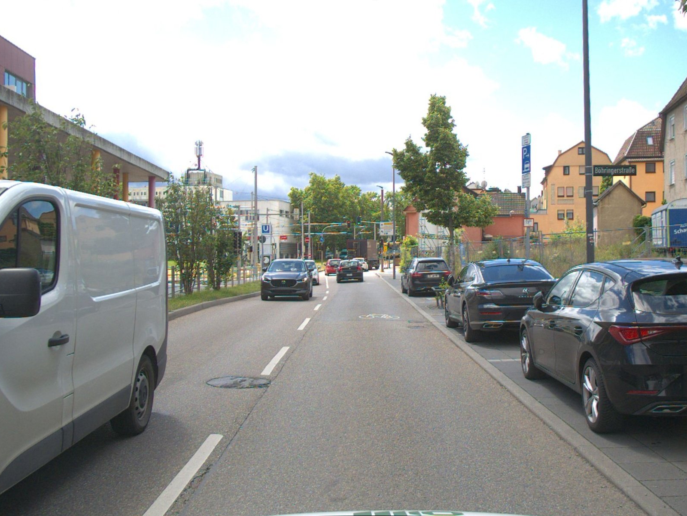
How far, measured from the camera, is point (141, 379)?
5.82 metres

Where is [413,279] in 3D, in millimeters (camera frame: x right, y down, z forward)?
(2703, 785, 26486)

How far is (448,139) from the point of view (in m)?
19.7

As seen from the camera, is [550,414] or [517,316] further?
[517,316]

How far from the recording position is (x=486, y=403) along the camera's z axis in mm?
7405

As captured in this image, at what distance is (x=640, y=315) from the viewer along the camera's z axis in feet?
18.2

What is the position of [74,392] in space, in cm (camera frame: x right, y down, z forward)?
(-168, 80, 443)

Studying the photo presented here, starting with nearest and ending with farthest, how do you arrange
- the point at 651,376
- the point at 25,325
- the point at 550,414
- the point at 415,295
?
the point at 25,325 → the point at 651,376 → the point at 550,414 → the point at 415,295

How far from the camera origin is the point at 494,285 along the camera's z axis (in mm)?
11751

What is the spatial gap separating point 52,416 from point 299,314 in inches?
577

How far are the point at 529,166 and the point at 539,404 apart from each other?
10.1 meters

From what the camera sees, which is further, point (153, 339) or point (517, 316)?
point (517, 316)

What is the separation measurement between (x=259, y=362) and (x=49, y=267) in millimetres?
6323

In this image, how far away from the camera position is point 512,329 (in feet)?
38.4

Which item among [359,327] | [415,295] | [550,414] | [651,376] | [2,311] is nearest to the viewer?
[2,311]

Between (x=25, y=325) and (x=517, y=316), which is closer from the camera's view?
(x=25, y=325)

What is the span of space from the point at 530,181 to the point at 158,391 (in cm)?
1186

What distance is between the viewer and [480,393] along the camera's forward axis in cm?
807

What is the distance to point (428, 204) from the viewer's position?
20.2 meters

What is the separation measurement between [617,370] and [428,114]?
629 inches

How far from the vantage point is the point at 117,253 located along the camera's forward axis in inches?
207

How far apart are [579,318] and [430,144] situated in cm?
1489

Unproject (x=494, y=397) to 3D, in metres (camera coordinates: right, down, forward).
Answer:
(1.72, 1.51, 7.85)
